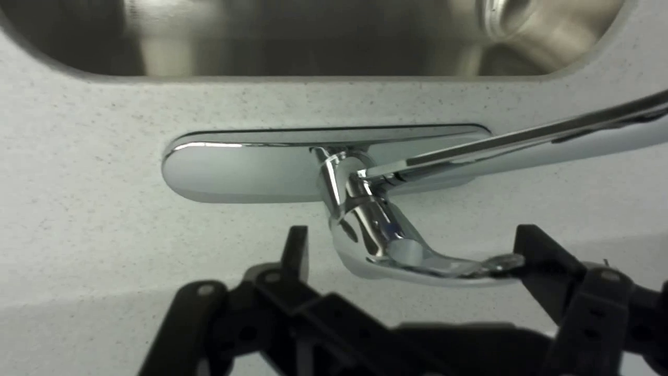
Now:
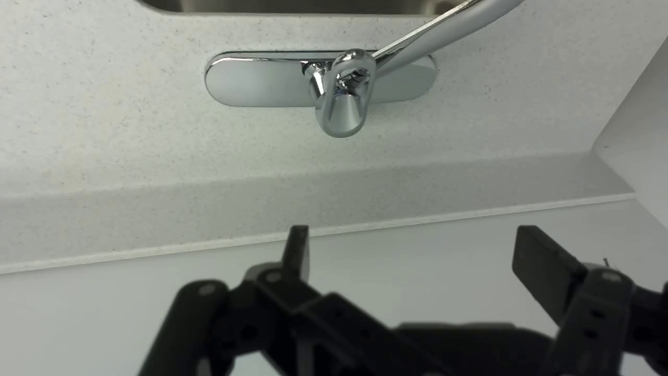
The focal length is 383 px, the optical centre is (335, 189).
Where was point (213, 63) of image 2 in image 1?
[175, 149]
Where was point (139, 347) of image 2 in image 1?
out of view
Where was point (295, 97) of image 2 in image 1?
[295, 190]
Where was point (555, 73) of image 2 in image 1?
[648, 147]
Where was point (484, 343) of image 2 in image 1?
on the gripper
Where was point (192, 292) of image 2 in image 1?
on the gripper
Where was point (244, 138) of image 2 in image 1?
[224, 235]
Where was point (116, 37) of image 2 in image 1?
[16, 116]
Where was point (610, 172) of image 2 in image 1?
out of view
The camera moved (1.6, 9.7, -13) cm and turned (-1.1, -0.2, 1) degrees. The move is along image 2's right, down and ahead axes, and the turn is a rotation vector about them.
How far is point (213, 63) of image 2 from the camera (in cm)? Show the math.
Same point in image 1: (175, 149)
Lens distortion: small
Corrected for the turn = (175, 149) rotated by (1.1, 0.2, -1) degrees = (175, 144)
Disparity in y = 144 - 63 = 81 px
Pixels from centre = 144 - 189 = -45 px
Depth = (focal length * move down - pixels from centre * move ahead) / disparity = (383 * 9.7 - (-45) * (-13)) / 81 = (3715.1 - 585) / 81 = 3130.1 / 81 = 38.6 cm
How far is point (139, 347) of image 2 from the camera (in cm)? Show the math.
Same point in image 1: out of view, so can't triangulate
Estimated depth ~ 35.3 cm
